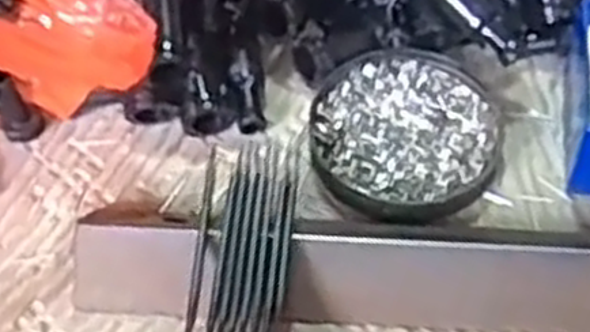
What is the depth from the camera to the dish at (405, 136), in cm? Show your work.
Edges: (307, 135), (504, 135)
Physical size across the line of sight: about 8.6 cm
Size in pixels = 504 - 307 = 197 px
Focal length: about 1030 px
Distance = focal length * physical size / size in pixels = 1030 * 8.6 / 197 = 45.0 cm
